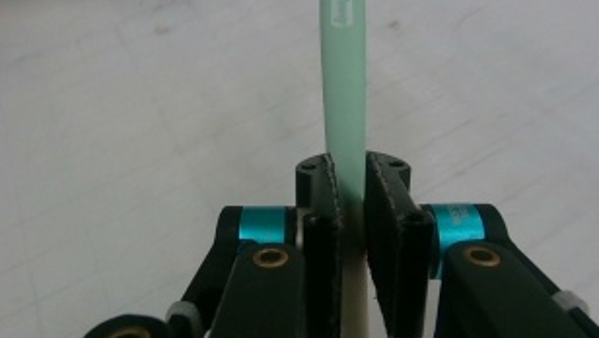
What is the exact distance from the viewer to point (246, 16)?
26.0 cm

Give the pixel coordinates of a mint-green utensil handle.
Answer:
[343, 59]

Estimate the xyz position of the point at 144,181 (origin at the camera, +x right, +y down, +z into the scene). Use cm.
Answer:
(-6.9, 0.6, 18.8)

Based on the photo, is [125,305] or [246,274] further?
[125,305]

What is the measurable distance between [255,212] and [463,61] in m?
0.170

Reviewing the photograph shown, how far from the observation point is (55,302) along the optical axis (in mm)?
157

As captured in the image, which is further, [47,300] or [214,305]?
[47,300]

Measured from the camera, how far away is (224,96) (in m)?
0.217

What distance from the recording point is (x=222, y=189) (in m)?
0.180

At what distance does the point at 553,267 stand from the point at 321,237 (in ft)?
0.356

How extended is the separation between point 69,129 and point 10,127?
3.4 centimetres

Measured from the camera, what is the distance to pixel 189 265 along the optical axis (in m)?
0.160

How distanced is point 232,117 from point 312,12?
94 mm

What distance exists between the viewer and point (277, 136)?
0.196 m

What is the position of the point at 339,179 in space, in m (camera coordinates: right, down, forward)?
(0.010, 0.003, 0.103)

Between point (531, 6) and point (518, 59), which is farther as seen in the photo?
point (531, 6)

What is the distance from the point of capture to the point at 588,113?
0.602 ft

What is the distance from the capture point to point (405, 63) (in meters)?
0.219
